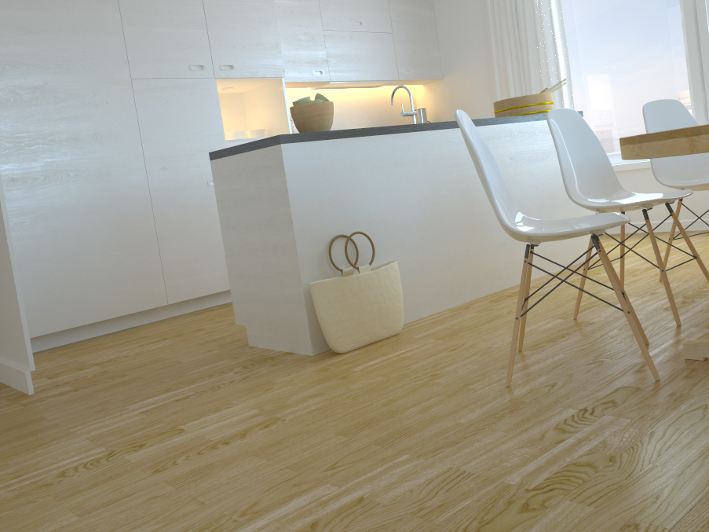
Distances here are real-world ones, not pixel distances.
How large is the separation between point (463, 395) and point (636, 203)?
1092 mm

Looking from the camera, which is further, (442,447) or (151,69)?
(151,69)

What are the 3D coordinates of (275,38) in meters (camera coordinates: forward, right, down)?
(5.04, -0.58, -1.67)

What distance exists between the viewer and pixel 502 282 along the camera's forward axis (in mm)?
3860

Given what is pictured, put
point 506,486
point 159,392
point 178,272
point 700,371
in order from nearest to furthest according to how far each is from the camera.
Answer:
point 506,486
point 700,371
point 159,392
point 178,272

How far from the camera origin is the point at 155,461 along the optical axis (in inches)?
80.0

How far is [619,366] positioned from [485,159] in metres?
0.82

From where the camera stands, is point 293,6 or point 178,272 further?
point 293,6

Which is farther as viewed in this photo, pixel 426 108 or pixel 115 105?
pixel 426 108

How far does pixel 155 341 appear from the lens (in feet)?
12.6

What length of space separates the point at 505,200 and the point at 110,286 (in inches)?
107

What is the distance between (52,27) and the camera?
4.01m

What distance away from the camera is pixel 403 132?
3367mm

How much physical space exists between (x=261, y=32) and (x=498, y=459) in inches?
159

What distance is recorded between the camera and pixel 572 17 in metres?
5.53

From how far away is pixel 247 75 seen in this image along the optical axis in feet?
16.0

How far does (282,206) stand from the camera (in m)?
2.97

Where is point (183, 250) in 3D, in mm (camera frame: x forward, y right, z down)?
(4566, -1123, -105)

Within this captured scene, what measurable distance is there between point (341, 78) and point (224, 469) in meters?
4.35

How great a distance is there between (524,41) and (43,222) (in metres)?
3.97

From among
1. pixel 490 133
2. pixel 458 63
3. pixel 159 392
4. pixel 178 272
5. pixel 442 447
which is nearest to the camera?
pixel 442 447

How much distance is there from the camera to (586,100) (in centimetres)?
559

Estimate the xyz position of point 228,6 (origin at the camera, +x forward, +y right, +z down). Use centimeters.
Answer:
(478, -89, -181)
